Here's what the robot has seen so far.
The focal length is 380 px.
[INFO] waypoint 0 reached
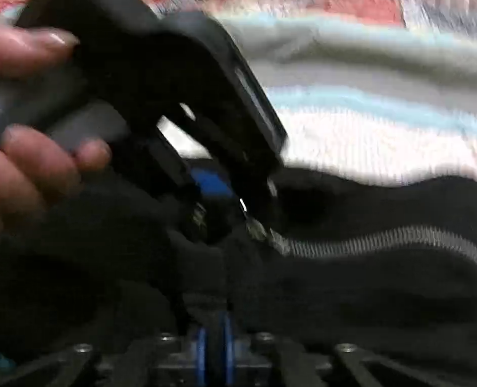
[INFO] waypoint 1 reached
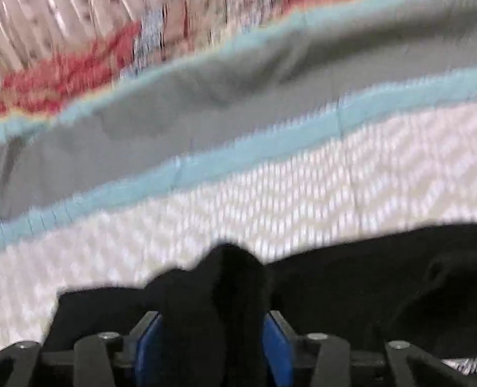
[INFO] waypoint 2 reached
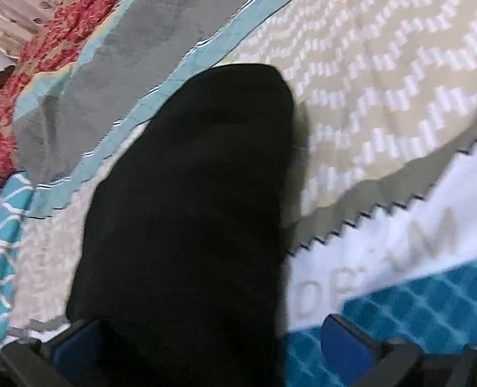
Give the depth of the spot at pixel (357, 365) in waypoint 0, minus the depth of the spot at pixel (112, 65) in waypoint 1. -37.4 in.
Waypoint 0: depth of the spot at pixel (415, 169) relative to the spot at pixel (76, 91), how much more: 8.0 in.
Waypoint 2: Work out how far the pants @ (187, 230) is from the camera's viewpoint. 5.8 in.
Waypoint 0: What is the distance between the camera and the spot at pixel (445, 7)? 37.7 in.
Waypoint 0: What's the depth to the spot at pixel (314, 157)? 14.3 in.
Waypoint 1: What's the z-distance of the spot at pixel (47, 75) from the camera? 43.4 in.
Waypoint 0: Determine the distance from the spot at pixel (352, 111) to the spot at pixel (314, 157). 6.7 in.
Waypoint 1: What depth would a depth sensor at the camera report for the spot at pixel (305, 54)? 23.5 in.
